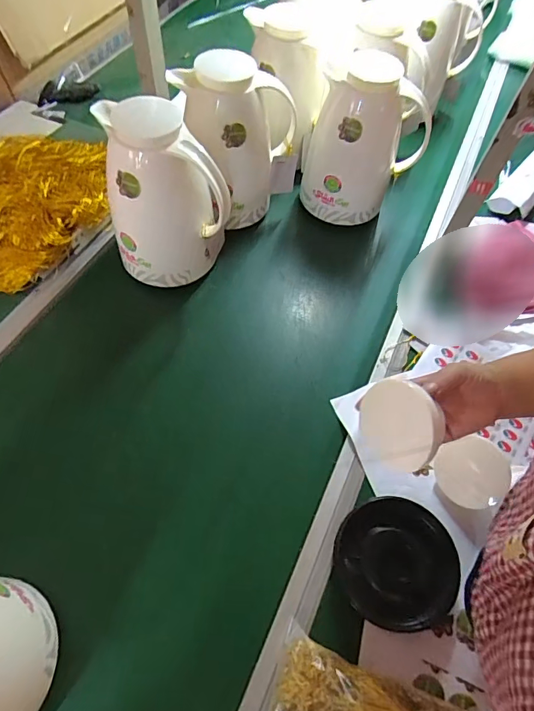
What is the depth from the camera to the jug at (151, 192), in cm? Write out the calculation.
Opposite edges: (146, 95), (183, 286)
Physical size parallel to the image plane ≈ 29.6 cm
Apparent size = √((183 − 146)² + (286 − 95)²) = 195 px
Focal length ≈ 440 px
Depth = focal length × physical size / apparent size = 440 × 29.6 / 195 = 66.8 cm
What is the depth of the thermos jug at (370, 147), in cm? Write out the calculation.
Opposite edges: (388, 52), (348, 226)
Physical size parallel to the image plane ≈ 31.1 cm
Apparent size = √((388 − 348)² + (226 − 52)²) = 179 px
Depth = focal length × physical size / apparent size = 440 × 31.1 / 179 = 76.4 cm
